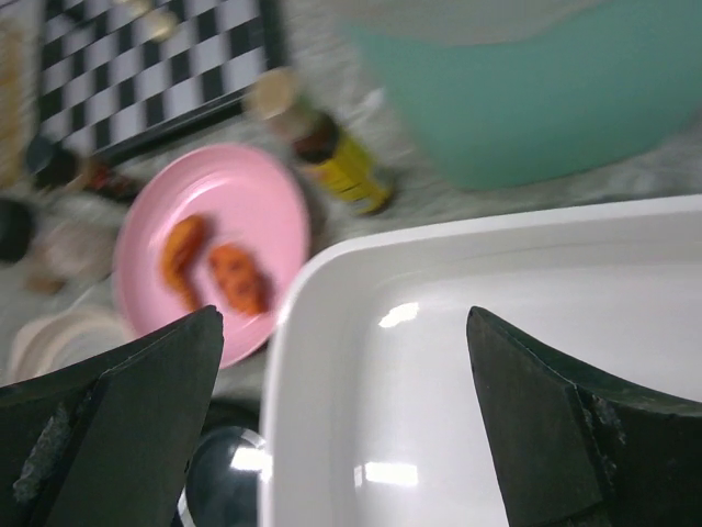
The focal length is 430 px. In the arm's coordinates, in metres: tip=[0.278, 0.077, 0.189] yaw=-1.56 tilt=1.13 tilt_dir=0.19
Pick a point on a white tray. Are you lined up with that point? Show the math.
White tray: pixel (374, 430)
Going straight down, the gripper lands at: (445, 336)
Offset right in the picture ≈ -0.054 m
Offset up in the picture ≈ -0.067 m
Picture right, in the arm's axes = (cos(yaw), sin(yaw)) = (cos(-1.56), sin(-1.56)) = (0.011, -1.000)
Picture up, in the arm's axes = (-sin(yaw), cos(yaw)) = (1.000, 0.011)
Move = offset right * picture right + offset up * picture up = -0.054 * (0.011, -1.000) + (-0.067) * (1.000, 0.011) = (-0.068, 0.053) m
Goal = tip + move = (0.278, 0.077) + (-0.068, 0.053) = (0.210, 0.130) m
Distance to move = sqrt((-0.068)^2 + 0.053^2) = 0.086 m
Lined up (within 0.02 m)? 0.086 >= 0.02, so no
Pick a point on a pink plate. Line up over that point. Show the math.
Pink plate: pixel (233, 183)
Going straight down, the gripper lands at: (445, 336)
Offset right in the picture ≈ -0.187 m
Offset up in the picture ≈ 0.141 m
Picture right, in the arm's axes = (cos(yaw), sin(yaw)) = (cos(-1.56), sin(-1.56)) = (0.011, -1.000)
Picture up, in the arm's axes = (-sin(yaw), cos(yaw)) = (1.000, 0.011)
Move = offset right * picture right + offset up * picture up = -0.187 * (0.011, -1.000) + 0.141 * (1.000, 0.011) = (0.139, 0.189) m
Goal = tip + move = (0.278, 0.077) + (0.139, 0.189) = (0.417, 0.266) m
Distance to move = sqrt(0.139^2 + 0.189^2) = 0.235 m
Lined up before moving (within 0.02 m)? 0.235 >= 0.02, so no
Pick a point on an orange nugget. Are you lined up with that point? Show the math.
Orange nugget: pixel (187, 236)
Going straight down, the gripper lands at: (445, 336)
Offset right in the picture ≈ -0.218 m
Offset up in the picture ≈ 0.088 m
Picture right, in the arm's axes = (cos(yaw), sin(yaw)) = (cos(-1.56), sin(-1.56)) = (0.011, -1.000)
Picture up, in the arm's axes = (-sin(yaw), cos(yaw)) = (1.000, 0.011)
Move = offset right * picture right + offset up * picture up = -0.218 * (0.011, -1.000) + 0.088 * (1.000, 0.011) = (0.086, 0.219) m
Goal = tip + move = (0.278, 0.077) + (0.086, 0.219) = (0.364, 0.296) m
Distance to move = sqrt(0.086^2 + 0.219^2) = 0.235 m
Lined up (within 0.02 m)? 0.235 >= 0.02, so no
